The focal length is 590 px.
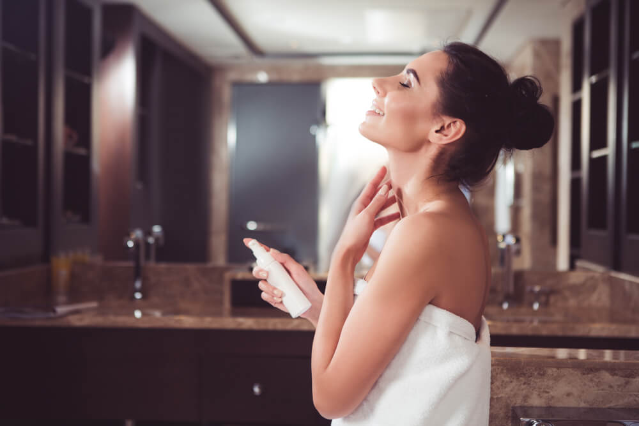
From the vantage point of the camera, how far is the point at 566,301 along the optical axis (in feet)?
7.03

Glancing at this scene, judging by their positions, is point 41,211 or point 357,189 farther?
point 357,189

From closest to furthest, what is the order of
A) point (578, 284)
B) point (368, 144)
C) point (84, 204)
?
point (578, 284) → point (84, 204) → point (368, 144)

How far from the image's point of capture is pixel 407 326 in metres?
0.66

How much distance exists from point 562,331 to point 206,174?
131 inches

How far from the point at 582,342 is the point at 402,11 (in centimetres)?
231

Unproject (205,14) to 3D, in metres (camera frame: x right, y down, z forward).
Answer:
(-0.69, -1.20, 3.56)

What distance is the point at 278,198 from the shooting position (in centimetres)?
480

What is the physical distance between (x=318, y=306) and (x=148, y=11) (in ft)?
10.5

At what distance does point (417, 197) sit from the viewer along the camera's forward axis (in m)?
0.76

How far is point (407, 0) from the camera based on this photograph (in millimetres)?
3266

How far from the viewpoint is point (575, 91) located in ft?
10.0

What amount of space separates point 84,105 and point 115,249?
940 mm

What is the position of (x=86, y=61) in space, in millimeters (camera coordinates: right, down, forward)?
(-1131, -735, 2863)

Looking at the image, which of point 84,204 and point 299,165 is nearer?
point 84,204

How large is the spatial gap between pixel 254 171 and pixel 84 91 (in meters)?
2.06

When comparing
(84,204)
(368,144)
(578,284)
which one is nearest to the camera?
(578,284)

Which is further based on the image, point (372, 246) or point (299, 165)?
point (299, 165)

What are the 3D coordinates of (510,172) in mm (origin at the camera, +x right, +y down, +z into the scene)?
(1384, -292, 4277)

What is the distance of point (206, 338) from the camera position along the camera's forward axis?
74.0 inches

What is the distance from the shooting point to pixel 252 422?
187 centimetres

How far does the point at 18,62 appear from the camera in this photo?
2.36m

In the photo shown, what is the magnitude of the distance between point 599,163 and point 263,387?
73.6 inches
